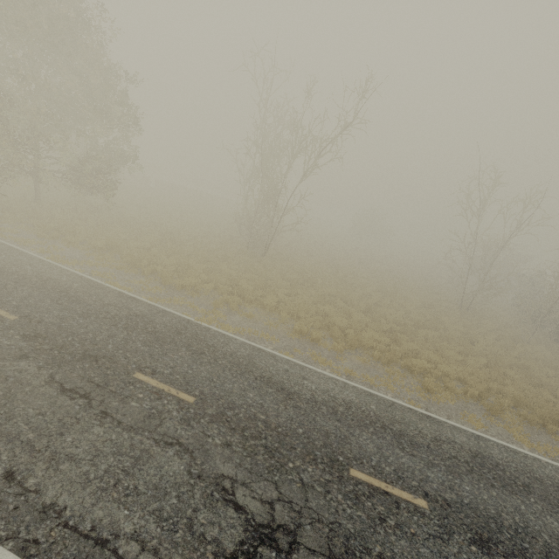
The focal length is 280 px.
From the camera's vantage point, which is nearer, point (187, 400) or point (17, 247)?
point (187, 400)

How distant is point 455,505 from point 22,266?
15.8 meters

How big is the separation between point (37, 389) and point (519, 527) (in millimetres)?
11288

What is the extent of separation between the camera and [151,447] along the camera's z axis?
5730 mm

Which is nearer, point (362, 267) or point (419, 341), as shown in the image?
point (419, 341)

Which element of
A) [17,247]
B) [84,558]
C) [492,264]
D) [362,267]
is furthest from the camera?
[362,267]

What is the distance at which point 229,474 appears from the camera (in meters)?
5.65

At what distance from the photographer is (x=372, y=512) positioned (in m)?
5.74

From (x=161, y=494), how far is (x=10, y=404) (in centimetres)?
373

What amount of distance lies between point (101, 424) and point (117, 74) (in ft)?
70.2

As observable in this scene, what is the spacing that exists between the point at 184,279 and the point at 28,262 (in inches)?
239

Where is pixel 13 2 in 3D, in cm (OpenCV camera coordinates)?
(-1256, -1310, 1320)

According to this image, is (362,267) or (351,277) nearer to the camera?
(351,277)

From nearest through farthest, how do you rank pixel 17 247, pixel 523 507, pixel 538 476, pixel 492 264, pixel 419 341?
1. pixel 523 507
2. pixel 538 476
3. pixel 17 247
4. pixel 419 341
5. pixel 492 264

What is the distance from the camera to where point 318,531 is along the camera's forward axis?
16.9 feet

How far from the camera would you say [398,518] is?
227 inches

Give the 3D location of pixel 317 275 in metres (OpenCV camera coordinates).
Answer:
(3.00, -0.31, 22.06)

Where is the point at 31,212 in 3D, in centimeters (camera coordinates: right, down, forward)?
(-1417, -382, 1599)

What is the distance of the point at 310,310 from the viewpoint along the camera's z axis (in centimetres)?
1469

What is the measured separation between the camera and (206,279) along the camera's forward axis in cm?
1497

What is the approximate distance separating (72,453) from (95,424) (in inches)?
25.4

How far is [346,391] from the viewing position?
930 cm

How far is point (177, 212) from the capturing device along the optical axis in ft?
95.7
